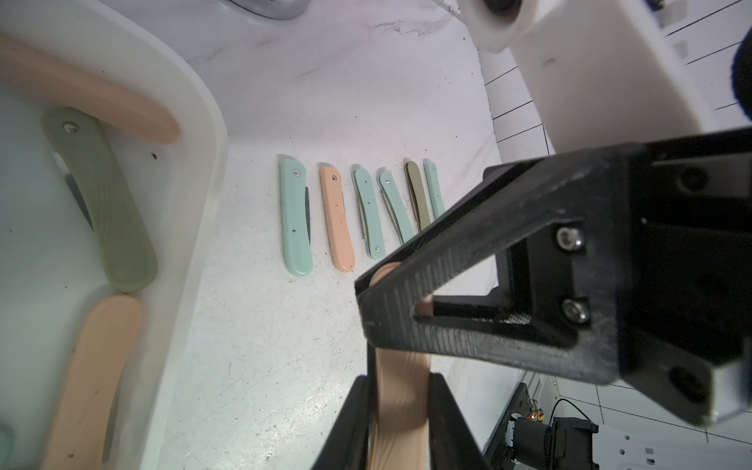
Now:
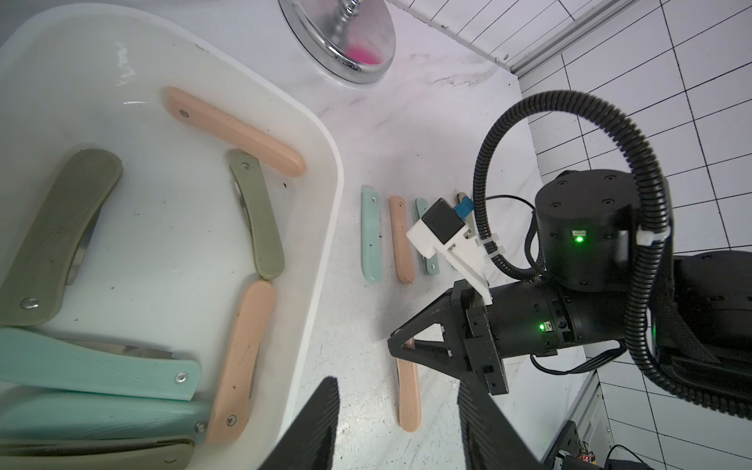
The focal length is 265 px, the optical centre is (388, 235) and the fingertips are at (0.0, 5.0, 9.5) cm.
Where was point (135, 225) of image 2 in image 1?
out of view
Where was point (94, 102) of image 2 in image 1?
out of view
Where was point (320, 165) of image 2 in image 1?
[196, 123]
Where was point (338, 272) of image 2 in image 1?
[251, 268]
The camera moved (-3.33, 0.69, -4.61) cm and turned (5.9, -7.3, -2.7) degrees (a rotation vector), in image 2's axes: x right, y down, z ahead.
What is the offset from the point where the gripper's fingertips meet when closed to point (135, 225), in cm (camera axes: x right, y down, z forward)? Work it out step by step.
Match in image 1: out of view, so can't triangulate
Depth by eye ≈ 17.1 cm
Right of the camera = (x - centre x) · depth / focal length = (135 - 388) · 17.1 / 265 = -16.3 cm
Down from the camera = (y - centre y) · depth / focal length = (225 - 235) · 17.1 / 265 = -0.6 cm
From the fingertips = (right, down, depth) - fingertips = (-16.3, -0.6, 17.1) - (0.0, 5.0, 9.5) = (-16.3, -5.6, 7.6) cm
Between the fingers? no
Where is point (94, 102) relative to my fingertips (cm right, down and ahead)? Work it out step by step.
Match in image 1: out of view, so can't triangulate
Depth by eye ≈ 16.1 cm
Right of the camera ≈ -18.0 cm
Down from the camera ≈ -7.6 cm
From the fingertips = (right, down, depth) - fingertips = (-18.0, -7.6, 16.1) - (0.0, 5.0, 9.5) = (-18.0, -12.6, 6.6) cm
Between the fingers? no
